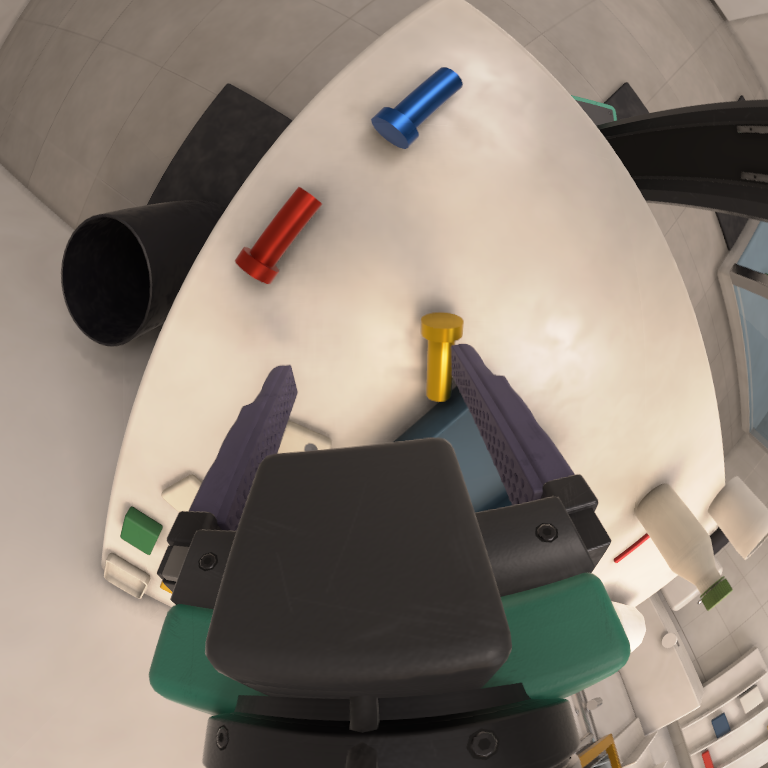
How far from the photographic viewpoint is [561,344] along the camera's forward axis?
20.4 cm

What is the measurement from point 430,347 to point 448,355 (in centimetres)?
1.1

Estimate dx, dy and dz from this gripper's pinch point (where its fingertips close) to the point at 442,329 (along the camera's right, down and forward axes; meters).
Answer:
(0.036, -0.021, 0.002)

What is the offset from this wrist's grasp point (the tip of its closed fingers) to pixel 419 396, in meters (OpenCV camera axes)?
(0.029, 0.016, 0.048)

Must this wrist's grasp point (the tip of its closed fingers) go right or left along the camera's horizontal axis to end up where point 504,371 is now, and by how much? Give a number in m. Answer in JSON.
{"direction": "right", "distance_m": 0.086}

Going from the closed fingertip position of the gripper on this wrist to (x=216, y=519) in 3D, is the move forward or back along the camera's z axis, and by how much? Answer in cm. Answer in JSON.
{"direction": "back", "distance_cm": 9.1}

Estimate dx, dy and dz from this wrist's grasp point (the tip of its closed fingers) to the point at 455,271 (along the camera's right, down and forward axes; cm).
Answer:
(4.7, -5.7, 1.1)

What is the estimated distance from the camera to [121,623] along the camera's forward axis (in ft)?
0.984

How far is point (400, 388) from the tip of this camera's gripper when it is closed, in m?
0.049

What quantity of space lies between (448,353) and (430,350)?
0.010m

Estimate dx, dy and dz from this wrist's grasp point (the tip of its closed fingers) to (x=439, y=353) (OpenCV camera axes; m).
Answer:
(0.037, -0.009, 0.015)

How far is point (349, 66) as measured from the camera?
4.74 inches

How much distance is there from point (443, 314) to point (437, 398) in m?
0.051

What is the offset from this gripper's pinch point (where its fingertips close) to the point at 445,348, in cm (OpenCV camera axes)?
(4.0, -1.2, 1.2)

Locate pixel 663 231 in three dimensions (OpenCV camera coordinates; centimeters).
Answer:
(113.1, -61.7, 90.8)

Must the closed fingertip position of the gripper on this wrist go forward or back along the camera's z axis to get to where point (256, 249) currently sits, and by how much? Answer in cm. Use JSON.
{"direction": "back", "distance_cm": 1.8}

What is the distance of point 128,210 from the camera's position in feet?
1.540

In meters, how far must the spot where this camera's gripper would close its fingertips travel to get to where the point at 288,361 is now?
0.062

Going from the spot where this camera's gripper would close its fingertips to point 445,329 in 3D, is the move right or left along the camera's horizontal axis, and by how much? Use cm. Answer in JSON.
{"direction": "right", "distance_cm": 3.8}

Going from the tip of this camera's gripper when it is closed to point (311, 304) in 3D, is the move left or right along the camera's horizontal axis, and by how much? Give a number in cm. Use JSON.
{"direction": "left", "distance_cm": 3.6}
